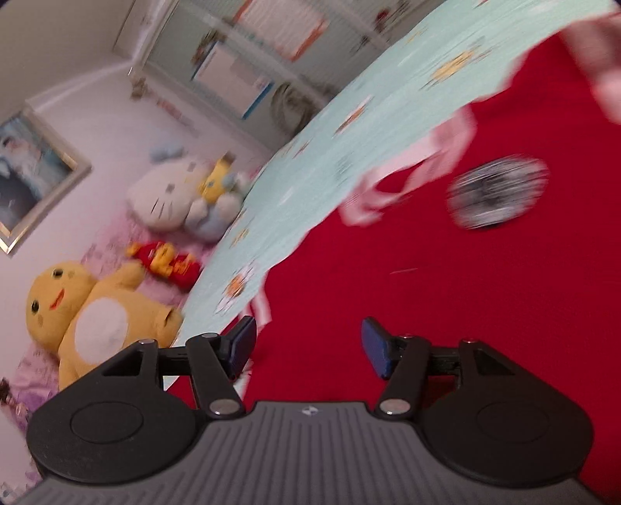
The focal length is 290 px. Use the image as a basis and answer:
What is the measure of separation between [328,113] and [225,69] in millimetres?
1534

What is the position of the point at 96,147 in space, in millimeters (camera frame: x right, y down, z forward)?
(-1389, -689, 1390)

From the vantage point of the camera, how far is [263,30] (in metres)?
1.671

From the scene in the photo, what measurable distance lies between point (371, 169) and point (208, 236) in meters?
1.123

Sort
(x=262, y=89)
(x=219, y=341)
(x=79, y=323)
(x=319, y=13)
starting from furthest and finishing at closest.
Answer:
(x=262, y=89) → (x=319, y=13) → (x=79, y=323) → (x=219, y=341)

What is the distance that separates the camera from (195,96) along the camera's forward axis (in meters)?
2.135

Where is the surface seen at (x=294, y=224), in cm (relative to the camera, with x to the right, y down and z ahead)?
(-2.9, -5.1, 48.3)

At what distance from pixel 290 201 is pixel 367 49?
5.878 feet

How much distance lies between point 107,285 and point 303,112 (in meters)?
1.914

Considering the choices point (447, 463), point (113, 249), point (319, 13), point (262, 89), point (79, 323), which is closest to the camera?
point (447, 463)

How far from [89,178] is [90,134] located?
384mm

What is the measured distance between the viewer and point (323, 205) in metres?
0.425

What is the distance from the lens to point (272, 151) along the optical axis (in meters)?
2.427

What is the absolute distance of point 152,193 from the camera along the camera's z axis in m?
1.196

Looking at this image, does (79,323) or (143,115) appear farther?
(143,115)

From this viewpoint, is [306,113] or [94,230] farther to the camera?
[306,113]

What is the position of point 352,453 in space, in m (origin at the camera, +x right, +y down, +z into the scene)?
(0.008, 0.039, 0.047)

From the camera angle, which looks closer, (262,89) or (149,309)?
(149,309)

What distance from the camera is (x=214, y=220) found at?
1.279 m

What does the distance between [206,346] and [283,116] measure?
2.409 m

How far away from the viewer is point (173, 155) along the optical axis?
4.425 feet

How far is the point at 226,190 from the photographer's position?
4.225 feet

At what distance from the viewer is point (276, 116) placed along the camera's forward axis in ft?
7.198
